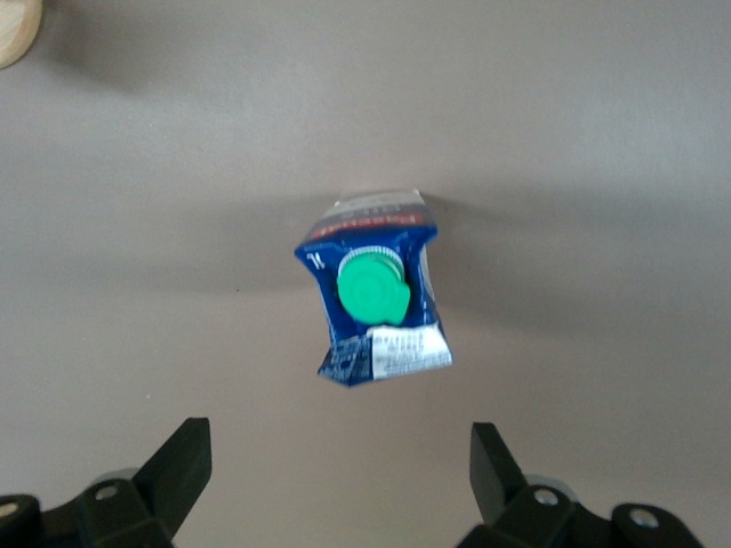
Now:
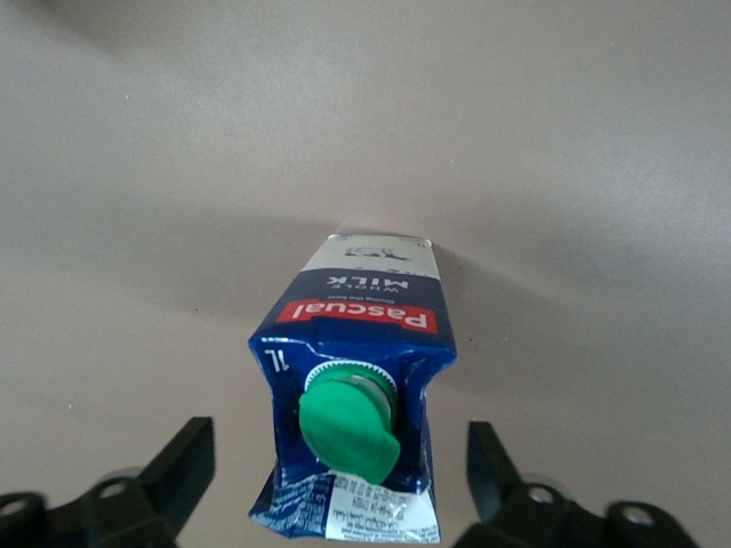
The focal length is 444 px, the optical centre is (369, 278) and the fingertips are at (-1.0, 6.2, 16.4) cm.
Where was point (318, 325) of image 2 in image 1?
[339, 234]
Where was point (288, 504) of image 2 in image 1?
[343, 358]
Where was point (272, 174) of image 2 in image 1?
[278, 163]
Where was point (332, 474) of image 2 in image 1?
[370, 335]
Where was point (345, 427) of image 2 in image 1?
[371, 289]
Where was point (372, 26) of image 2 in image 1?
[336, 27]
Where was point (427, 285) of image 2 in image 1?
[416, 207]
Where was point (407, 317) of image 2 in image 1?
[401, 219]
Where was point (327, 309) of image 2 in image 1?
[343, 226]
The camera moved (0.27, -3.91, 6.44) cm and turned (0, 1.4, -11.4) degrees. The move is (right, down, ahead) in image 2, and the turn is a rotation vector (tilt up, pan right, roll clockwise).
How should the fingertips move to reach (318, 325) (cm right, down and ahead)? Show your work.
Same point in image 1: (339, 234)
Lens distortion: small
Without the rotation = (339, 234) rotated by (0, -1.4, 11.4) degrees = (337, 228)
Shift in y = 228 - 325 = -97 px
Pixels from centre = 228 - 278 = -50 px
Depth = (focal length · move down - pixels from centre · move ahead) / shift = (444 · (-3.91) - (-50) · 6.44) / (-97) = (-1736.04 - (-322)) / (-97) = -1414.04 / (-97) = 14.6 cm
Right of the camera = (x - centre x) · depth / focal length = (318 - 369) · 14.6 / 444 = -1.7 cm
Down from the camera = (y - centre y) · depth / focal length = (325 - 278) · 14.6 / 444 = 1.5 cm
Offset = (right, down, depth) - fingertips = (-1.7, 1.5, 14.6) - (-1.0, 6.2, 16.4) = (-0.7, -4.7, -1.8) cm
Between the fingers? no
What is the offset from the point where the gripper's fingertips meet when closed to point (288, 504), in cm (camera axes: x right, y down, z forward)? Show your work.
Same point in image 1: (343, 358)
Lens distortion: small
Without the rotation = (343, 358) rotated by (0, -1.4, 11.4) degrees = (317, 350)
Shift in y = 350 - 504 = -154 px
Pixels from centre = 350 - 278 = 72 px
Depth = (focal length · move down - pixels from centre · move ahead) / shift = (444 · (-3.91) - 72 · 6.44) / (-154) = (-1736.04 - 463.68) / (-154) = -2199.72 / (-154) = 14.3 cm
Right of the camera = (x - centre x) · depth / focal length = (288 - 369) · 14.3 / 444 = -2.6 cm
Down from the camera = (y - centre y) · depth / focal length = (504 - 278) · 14.3 / 444 = 7.3 cm
Offset = (right, down, depth) - fingertips = (-2.6, 7.3, 14.3) - (-1.0, 6.2, 16.4) = (-1.6, 1.1, -2.1) cm
Between the fingers? yes
